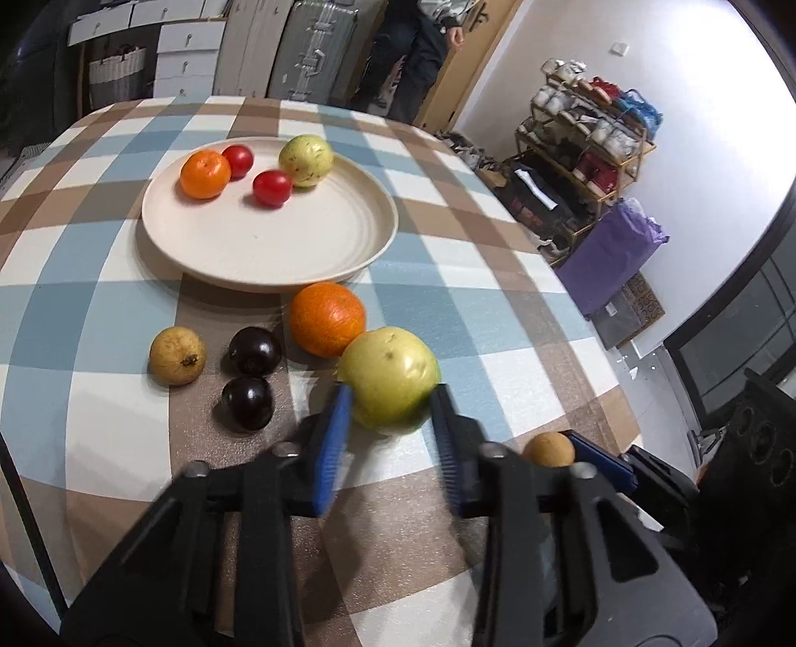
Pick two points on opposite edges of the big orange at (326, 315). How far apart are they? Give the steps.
Actual size ≈ 4.4 cm
Opposite edges: (297, 345), (352, 291)
Size in the image = sqrt((352 - 297)^2 + (345 - 291)^2) = 77 px
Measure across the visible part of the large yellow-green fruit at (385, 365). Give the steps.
Actual size ≈ 4.9 cm
Opposite edges: (371, 330), (410, 429)
Size in the image = sqrt((410 - 371)^2 + (429 - 330)^2) = 106 px
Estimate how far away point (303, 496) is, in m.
0.07
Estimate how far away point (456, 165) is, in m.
0.51
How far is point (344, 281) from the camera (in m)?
0.23
